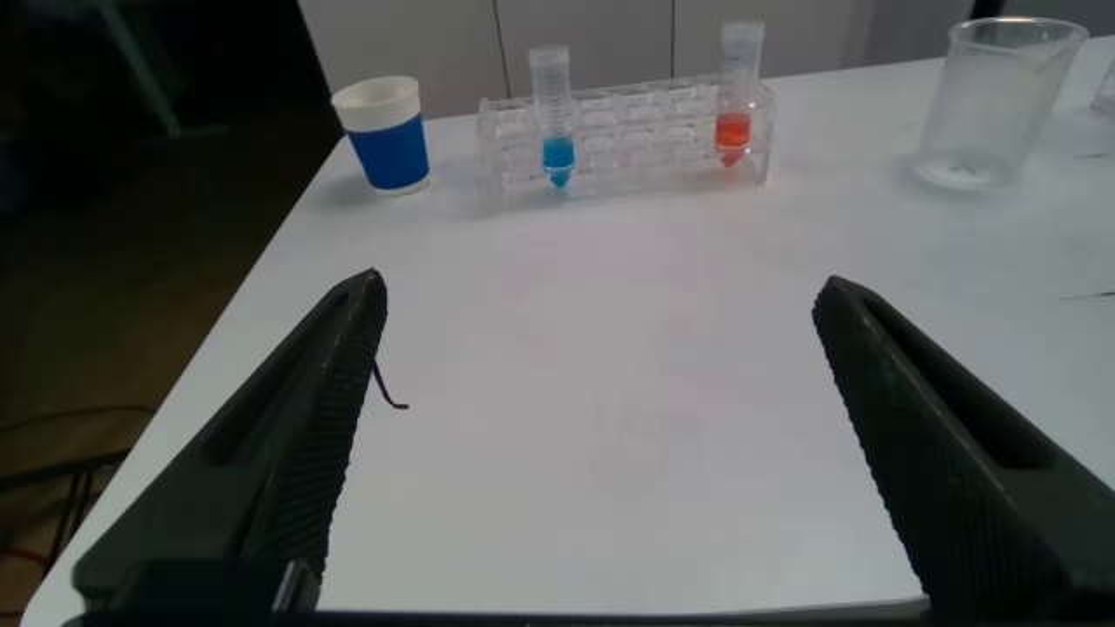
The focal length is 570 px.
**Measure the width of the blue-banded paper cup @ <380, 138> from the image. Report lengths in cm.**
6.1 cm.

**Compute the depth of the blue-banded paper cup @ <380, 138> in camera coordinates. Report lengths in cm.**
49.5 cm.

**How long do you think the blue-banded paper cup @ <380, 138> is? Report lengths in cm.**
10.8 cm.

